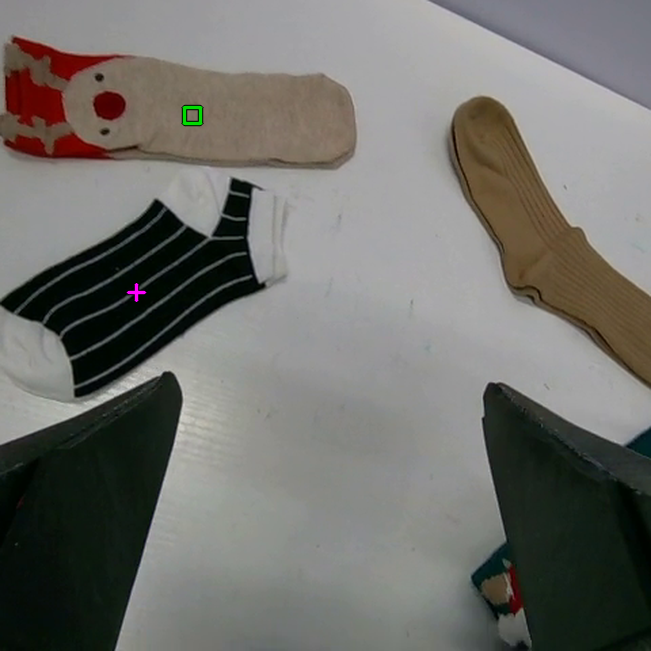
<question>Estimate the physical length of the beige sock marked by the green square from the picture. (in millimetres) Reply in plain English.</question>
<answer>At full length, the beige sock marked by the green square measures close to 244 mm.</answer>
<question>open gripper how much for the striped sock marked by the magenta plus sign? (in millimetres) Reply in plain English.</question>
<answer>The physical width of the striped sock marked by the magenta plus sign comes out to 80 mm.</answer>
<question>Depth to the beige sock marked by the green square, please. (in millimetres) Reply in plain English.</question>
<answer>Measured from the camera, the beige sock marked by the green square is 384 mm away.</answer>
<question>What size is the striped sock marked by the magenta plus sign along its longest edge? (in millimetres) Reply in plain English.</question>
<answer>The actual length of the striped sock marked by the magenta plus sign is close to 207 mm.</answer>
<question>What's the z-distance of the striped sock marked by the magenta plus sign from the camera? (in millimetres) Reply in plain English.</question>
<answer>Looking through the camera, the striped sock marked by the magenta plus sign is about 339 mm away.</answer>
